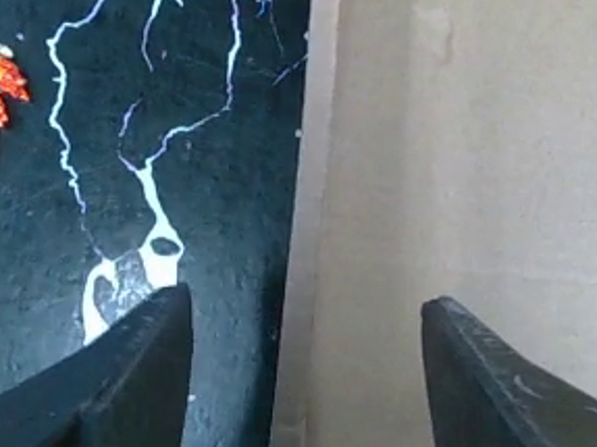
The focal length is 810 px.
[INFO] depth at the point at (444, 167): 193 millimetres.
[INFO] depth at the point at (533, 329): 190 millimetres.
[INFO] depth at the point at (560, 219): 191 millimetres.
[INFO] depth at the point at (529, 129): 193 millimetres.
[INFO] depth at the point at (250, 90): 205 millimetres.
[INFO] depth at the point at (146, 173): 205 millimetres.
